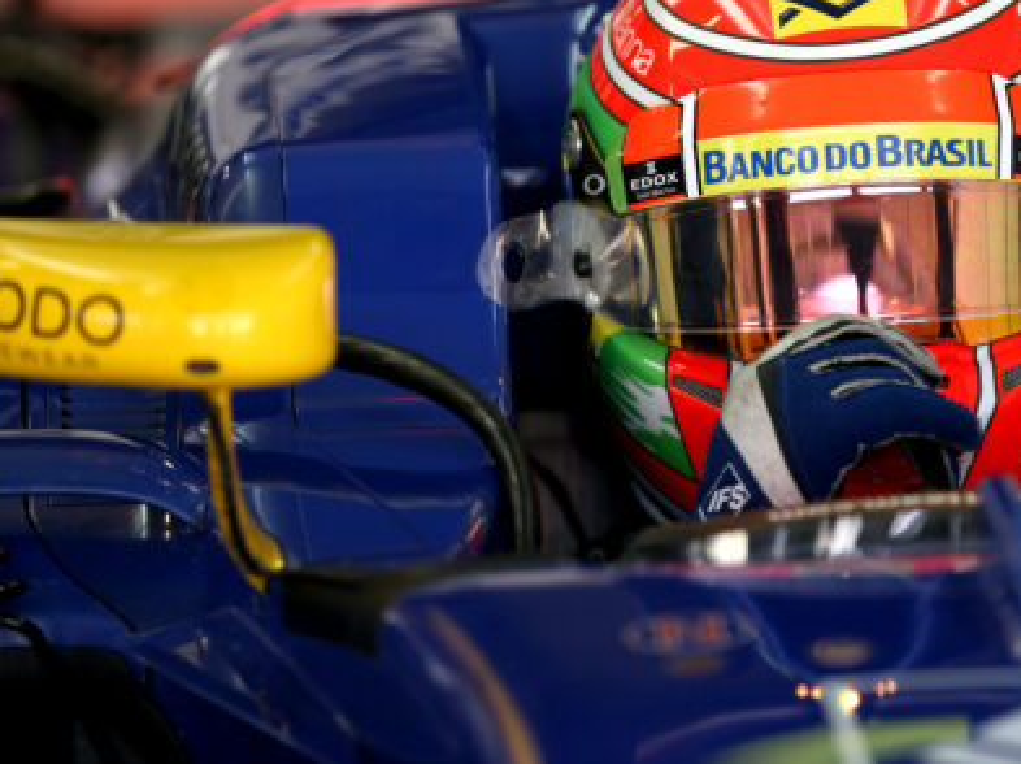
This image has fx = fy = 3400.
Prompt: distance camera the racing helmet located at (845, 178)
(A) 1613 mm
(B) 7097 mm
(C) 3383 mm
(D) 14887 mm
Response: A

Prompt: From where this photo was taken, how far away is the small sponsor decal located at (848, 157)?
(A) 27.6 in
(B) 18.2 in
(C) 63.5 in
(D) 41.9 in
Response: C

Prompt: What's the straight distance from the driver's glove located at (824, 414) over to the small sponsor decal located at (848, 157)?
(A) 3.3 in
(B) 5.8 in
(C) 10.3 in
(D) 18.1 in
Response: B

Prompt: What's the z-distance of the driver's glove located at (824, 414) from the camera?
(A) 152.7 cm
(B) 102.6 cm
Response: A

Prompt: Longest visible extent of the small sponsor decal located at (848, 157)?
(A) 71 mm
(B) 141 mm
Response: B

